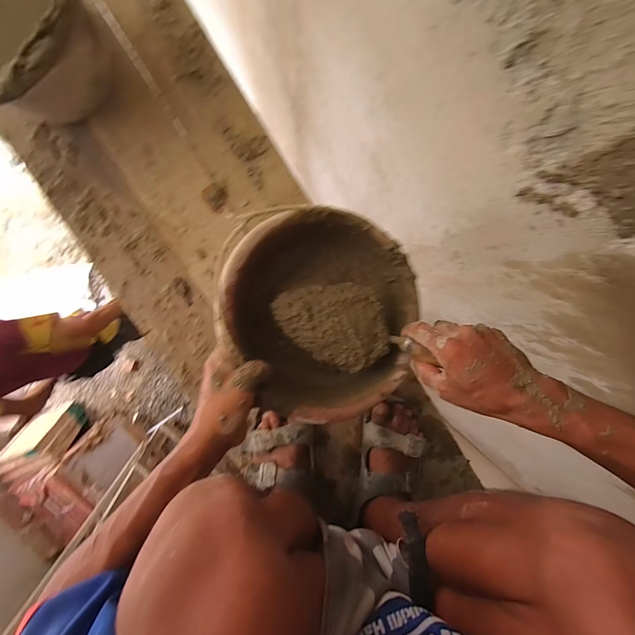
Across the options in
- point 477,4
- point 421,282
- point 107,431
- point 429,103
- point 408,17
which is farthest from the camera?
point 107,431

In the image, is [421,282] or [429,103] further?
[421,282]

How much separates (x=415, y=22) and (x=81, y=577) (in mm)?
849

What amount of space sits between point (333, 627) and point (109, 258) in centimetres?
55.1

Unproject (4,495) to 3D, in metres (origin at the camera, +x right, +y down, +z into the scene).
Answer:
(-1.876, 1.064, 1.896)

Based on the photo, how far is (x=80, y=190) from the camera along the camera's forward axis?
50.2 cm

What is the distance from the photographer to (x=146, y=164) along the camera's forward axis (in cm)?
49.4

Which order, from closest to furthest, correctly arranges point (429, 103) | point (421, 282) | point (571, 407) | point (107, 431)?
point (571, 407)
point (429, 103)
point (421, 282)
point (107, 431)

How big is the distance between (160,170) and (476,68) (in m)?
0.509

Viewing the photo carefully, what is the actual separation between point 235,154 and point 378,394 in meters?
0.427

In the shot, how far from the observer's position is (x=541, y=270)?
605mm

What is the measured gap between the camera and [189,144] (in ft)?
1.644

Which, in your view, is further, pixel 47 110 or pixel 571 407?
pixel 47 110

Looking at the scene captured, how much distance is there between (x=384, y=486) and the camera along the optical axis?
1.627 feet

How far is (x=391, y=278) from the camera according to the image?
1.370 feet

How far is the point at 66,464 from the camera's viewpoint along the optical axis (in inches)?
79.56

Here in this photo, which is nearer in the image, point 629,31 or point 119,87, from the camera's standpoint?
point 629,31

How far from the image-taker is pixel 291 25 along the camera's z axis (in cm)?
95.3

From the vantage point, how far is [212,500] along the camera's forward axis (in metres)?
0.197

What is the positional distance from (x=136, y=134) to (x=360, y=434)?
607 mm

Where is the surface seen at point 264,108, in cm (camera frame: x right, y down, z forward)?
(-29.0, -113.9, 172.8)

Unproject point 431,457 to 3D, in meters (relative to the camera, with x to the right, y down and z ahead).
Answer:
(0.206, 0.253, 0.574)

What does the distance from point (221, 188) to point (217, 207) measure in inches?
1.20
